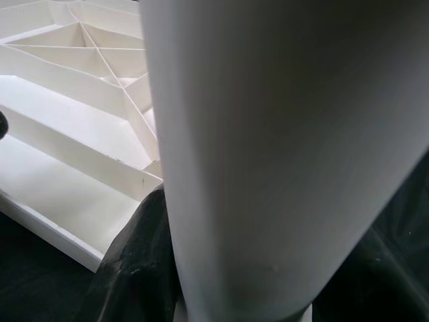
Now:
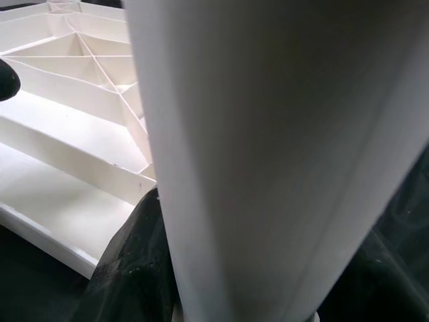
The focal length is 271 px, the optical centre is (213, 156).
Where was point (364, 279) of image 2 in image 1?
on the gripper
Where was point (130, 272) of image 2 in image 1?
on the gripper
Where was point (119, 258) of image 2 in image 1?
on the gripper
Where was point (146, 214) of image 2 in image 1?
on the gripper
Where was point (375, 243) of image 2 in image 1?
on the gripper
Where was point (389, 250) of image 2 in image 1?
on the gripper
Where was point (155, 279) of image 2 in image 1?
on the gripper
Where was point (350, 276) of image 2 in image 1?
on the gripper
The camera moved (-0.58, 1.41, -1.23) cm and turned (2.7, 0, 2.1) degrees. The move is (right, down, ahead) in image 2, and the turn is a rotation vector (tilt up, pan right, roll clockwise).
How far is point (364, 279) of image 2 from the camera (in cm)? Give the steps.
In image 1: it moves with the camera, so can't triangulate
Depth ≈ 5.8 cm
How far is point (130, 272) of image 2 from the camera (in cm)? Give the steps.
In image 1: it moves with the camera, so can't triangulate
Depth ≈ 5.5 cm
